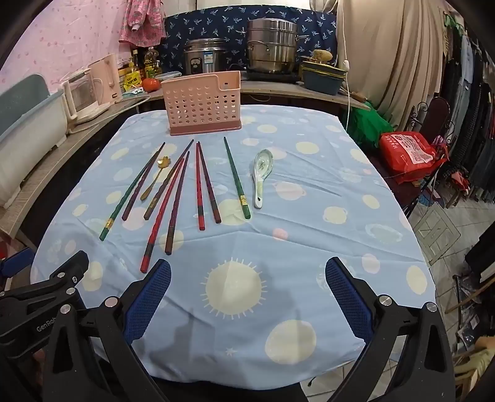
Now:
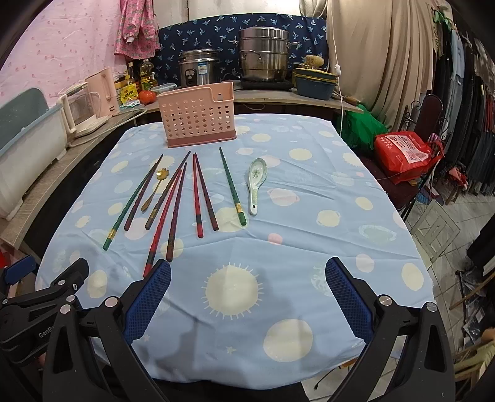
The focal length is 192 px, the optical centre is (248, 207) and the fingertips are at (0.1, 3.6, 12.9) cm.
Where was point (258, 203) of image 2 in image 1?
[263, 196]
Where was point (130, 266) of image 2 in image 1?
[127, 258]
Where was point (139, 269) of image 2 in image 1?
[136, 262]
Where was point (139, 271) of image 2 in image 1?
[136, 264]
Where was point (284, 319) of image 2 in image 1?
[287, 320]
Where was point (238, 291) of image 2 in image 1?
[240, 289]
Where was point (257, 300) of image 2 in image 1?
[260, 298]
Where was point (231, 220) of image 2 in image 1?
[235, 212]
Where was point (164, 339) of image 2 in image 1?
[159, 335]
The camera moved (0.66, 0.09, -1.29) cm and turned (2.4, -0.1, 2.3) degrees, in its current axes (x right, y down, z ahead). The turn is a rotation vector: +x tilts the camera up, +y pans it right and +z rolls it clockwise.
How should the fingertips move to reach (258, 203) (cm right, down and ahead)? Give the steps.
Same point in image 1: (263, 196)
Lens distortion: small
With the camera's turn undone = (263, 196) rotated by (-2.4, 0.1, -2.3) degrees = (263, 203)
Parallax in x = 263 - 258 = 5 px, too small to triangulate
Depth by eye ≈ 30.0 cm
Right of the camera ≈ 1.4 cm
Down from the camera ≈ -0.7 cm
Offset = (right, down, depth) - fingertips = (1.4, -0.7, 30.0) - (0.1, 3.6, 12.9) = (1.3, -4.3, 17.1) cm
Between the fingers? no
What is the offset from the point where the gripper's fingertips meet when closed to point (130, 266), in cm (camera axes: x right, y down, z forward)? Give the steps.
Same point in image 1: (127, 258)
Lens distortion: too large to triangulate
Depth by eye ≈ 21.8 cm
Right of the camera ≈ -16.3 cm
Down from the camera ≈ 8.1 cm
Offset = (right, down, depth) - fingertips = (-16.3, 8.1, 21.8) - (0.1, 3.6, 12.9) = (-16.4, 4.5, 8.9) cm
Between the fingers? no
